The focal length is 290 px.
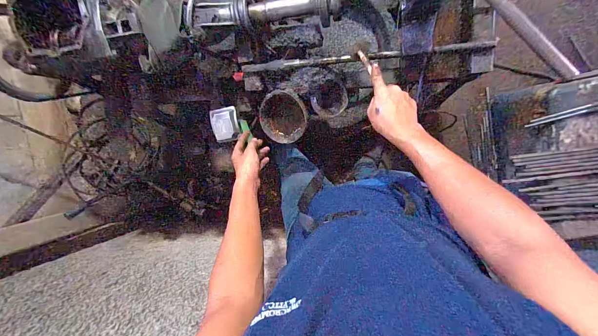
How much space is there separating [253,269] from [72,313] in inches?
30.56

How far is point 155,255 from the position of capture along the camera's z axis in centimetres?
119.8

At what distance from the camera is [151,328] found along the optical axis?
0.778 metres

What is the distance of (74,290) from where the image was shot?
3.195 ft

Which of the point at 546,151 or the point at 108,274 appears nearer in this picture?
the point at 546,151

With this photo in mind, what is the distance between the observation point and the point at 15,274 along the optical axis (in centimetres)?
106.1

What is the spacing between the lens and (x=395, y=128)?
1.571 ft

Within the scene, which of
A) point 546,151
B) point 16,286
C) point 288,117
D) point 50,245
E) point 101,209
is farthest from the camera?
point 101,209

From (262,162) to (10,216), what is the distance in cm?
127.3

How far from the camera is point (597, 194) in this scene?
88.6cm

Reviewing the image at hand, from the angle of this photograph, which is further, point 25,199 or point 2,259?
point 25,199

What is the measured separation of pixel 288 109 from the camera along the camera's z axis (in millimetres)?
688

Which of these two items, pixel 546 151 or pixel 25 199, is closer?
pixel 546 151

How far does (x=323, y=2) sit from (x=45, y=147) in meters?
1.460

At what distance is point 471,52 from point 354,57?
0.752 ft

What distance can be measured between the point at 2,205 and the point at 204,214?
2.622 feet

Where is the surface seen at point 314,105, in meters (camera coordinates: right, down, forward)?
(0.036, -0.146, 0.673)

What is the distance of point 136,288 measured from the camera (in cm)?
96.9

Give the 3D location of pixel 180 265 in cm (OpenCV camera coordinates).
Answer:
(-46.2, 37.8, 111.3)

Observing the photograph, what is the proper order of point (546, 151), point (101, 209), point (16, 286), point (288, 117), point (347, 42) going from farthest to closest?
point (101, 209) → point (16, 286) → point (546, 151) → point (288, 117) → point (347, 42)

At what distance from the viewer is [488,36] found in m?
0.557

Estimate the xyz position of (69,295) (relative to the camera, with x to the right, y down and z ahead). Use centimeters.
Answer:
(-75.7, 42.3, 94.6)

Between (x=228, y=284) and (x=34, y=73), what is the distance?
0.729 m
